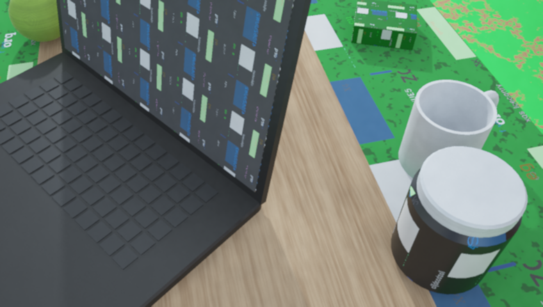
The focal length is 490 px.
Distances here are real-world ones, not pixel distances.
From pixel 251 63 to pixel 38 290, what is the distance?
0.256 meters

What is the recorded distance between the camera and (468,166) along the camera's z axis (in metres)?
0.380

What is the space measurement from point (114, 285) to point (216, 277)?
0.276ft

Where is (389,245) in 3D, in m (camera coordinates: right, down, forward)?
(0.108, 0.084, 0.453)

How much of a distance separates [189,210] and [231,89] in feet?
0.396

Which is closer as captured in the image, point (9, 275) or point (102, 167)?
point (9, 275)

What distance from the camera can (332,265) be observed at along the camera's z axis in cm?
43.8

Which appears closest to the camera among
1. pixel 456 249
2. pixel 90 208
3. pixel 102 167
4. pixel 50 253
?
pixel 456 249

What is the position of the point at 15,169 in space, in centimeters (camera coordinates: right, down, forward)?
(-25.3, 1.6, 48.9)

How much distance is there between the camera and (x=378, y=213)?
0.475 m

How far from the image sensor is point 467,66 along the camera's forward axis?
62.7 centimetres

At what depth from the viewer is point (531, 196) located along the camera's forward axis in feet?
1.617

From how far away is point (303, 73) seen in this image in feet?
2.008

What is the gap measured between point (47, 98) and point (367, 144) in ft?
1.187

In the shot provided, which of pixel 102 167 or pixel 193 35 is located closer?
pixel 193 35

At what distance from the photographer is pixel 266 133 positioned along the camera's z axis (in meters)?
0.422

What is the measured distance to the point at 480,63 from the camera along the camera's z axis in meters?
0.630
